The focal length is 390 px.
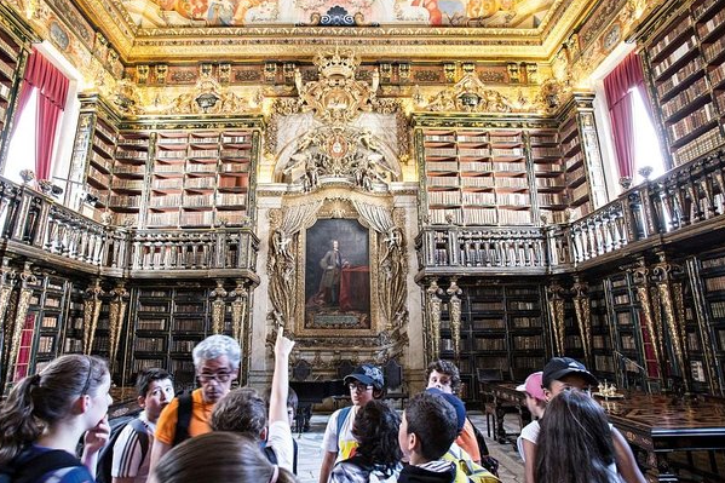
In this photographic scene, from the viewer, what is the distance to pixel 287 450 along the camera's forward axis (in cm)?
133

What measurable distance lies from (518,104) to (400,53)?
10.7 feet

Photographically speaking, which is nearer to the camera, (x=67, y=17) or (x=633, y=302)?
(x=633, y=302)

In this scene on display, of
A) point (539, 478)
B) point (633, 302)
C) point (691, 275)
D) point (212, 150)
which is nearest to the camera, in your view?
point (539, 478)

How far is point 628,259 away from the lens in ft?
20.7

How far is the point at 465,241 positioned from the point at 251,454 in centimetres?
790

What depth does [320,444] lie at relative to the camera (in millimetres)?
5473

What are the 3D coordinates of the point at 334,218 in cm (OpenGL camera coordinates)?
(-67, 52, -911)

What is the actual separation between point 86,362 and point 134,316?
24.7 ft

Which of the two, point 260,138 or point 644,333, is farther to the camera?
point 260,138

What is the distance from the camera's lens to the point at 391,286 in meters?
8.74

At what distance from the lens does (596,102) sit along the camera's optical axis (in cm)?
899

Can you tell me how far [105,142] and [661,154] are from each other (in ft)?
36.1

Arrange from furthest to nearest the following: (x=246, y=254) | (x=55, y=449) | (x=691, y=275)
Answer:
(x=246, y=254) → (x=691, y=275) → (x=55, y=449)

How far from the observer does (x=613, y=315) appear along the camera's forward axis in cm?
704

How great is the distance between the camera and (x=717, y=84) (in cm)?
600

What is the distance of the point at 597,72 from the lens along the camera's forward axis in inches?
350

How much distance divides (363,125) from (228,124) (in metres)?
3.30

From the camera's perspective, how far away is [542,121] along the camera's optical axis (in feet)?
31.6

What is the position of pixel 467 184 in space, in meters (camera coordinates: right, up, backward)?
(2.41, 1.31, -9.33)

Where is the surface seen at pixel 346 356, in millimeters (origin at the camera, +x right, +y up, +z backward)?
(-347, -2392, -8120)

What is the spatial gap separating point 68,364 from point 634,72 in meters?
9.81

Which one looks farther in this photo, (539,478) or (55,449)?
(539,478)
